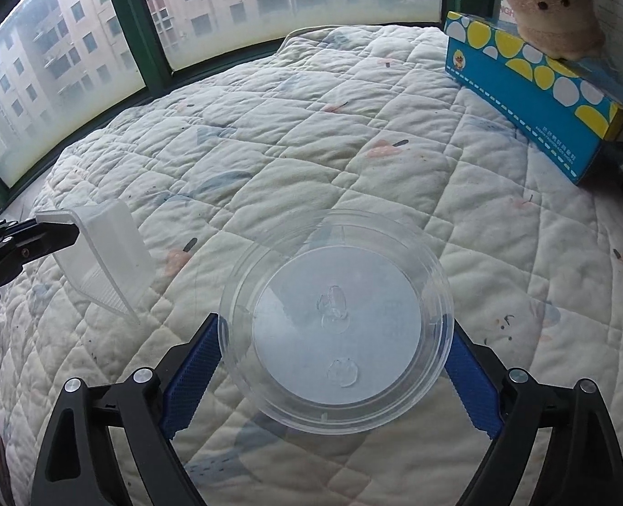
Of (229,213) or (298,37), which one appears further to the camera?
(298,37)

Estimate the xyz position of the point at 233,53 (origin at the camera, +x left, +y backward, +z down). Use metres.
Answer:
(0.148, -0.398, -0.356)

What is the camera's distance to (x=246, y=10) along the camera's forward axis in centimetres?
34.4

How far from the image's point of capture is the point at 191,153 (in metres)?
0.26

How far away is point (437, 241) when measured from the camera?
0.517 feet

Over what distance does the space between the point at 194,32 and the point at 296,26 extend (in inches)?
7.38

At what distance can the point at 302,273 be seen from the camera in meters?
0.12

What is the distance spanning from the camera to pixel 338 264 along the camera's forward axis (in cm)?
12.1

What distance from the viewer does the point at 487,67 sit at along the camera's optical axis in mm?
197

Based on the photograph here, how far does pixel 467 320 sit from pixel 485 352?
0.188 feet

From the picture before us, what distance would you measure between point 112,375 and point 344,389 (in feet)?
0.53

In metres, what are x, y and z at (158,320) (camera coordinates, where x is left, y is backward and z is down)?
(0.102, -0.163, 0.046)

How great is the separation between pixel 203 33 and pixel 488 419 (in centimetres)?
58.8

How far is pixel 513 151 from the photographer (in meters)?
0.19

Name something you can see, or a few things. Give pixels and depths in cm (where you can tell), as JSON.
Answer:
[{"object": "round clear lid", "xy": [334, 315]}, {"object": "quilt", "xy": [328, 138], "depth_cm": 22.8}]

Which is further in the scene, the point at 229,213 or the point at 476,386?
the point at 229,213

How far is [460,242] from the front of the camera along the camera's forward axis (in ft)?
0.51

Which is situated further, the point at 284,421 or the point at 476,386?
the point at 284,421
